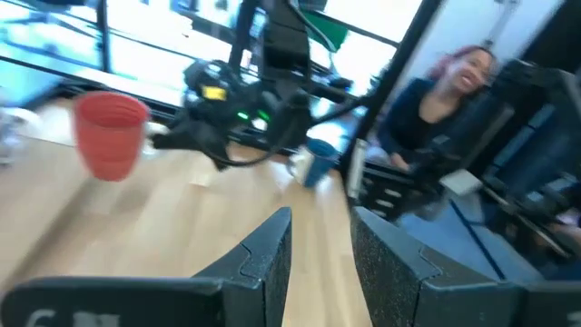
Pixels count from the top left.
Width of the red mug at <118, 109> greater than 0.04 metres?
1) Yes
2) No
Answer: 1) Yes
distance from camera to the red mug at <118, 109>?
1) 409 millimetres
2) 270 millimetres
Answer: 1) 409 millimetres
